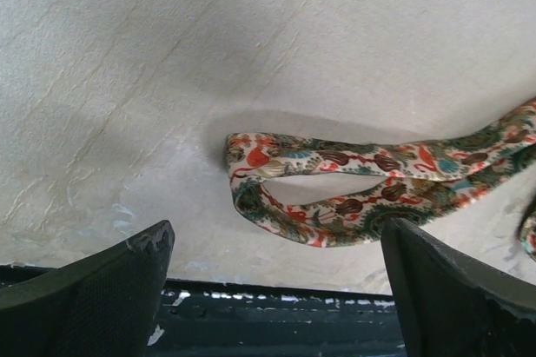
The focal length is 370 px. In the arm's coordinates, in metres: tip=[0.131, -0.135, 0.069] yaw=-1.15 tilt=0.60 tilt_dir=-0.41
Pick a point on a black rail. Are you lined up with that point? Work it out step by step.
Black rail: at (278, 327)
Going straight down, the gripper lands at: (257, 192)
Gap right in the picture ≈ 0.020 m
Gap up in the picture ≈ -0.128 m
Picture right, in the arm's axes = (cos(yaw), sin(yaw)) = (cos(-1.15), sin(-1.15)) = (0.408, -0.913)
Picture up, in the arm's axes = (-sin(yaw), cos(yaw)) = (0.913, 0.408)
Move = gap right × picture right + gap up × picture up = 0.020 × (0.408, -0.913) + (-0.128) × (0.913, 0.408) = (-0.109, -0.070) m
Target = tip + move = (0.131, -0.135) + (-0.109, -0.070) = (0.022, -0.205) m
Distance to move = √((-0.109)² + (-0.070)²) = 0.130 m
Lined up (within 0.02 m)? 0.130 ≥ 0.02, so no
